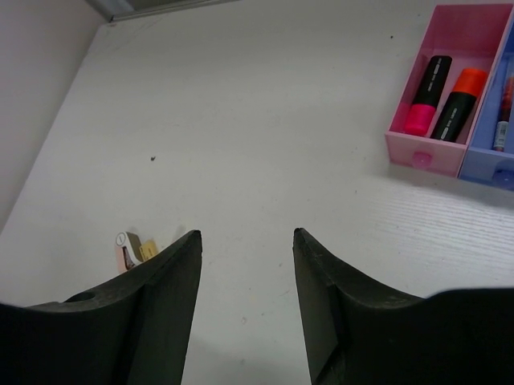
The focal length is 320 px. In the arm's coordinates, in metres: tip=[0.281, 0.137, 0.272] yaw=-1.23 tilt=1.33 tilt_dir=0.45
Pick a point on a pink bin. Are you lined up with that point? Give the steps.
Pink bin: pixel (468, 34)
Going straight down, the gripper lands at: (347, 294)
Offset right in the picture ≈ 0.178 m
Offset up in the picture ≈ 0.266 m
Picture right, in the arm's axes = (cos(yaw), sin(yaw)) = (cos(-1.23), sin(-1.23)) = (0.334, -0.942)
Picture up, in the arm's axes = (-sin(yaw), cos(yaw)) = (0.942, 0.334)
Move = offset right · picture right + offset up · picture up = 0.178 · (0.334, -0.942) + 0.266 · (0.942, 0.334) = (0.310, -0.079) m
New position = tip + move = (0.281, 0.137) + (0.310, -0.079) = (0.591, 0.058) m
Distance to move = √(0.310² + (-0.079)²) = 0.320 m
Lined up (within 0.02 m)? 0.320 ≥ 0.02, so no
